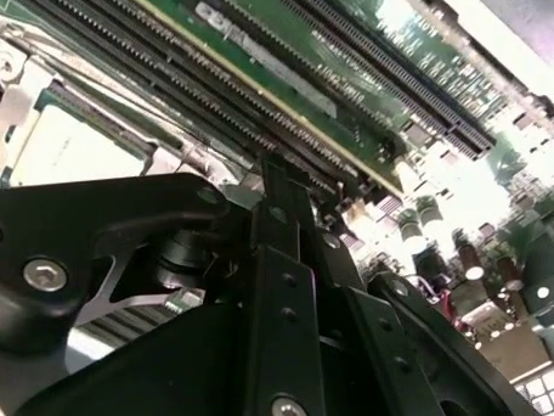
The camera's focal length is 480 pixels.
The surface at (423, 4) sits 0.070 m from the camera.
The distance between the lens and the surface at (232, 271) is 0.110 m.
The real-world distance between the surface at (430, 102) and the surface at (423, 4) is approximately 0.076 m.
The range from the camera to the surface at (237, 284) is 0.100 m.
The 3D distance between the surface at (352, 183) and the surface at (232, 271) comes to 0.069 m.
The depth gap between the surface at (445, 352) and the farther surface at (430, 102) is 0.037 m.
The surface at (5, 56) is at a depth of 0.143 m.
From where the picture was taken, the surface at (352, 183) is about 0.165 m away.
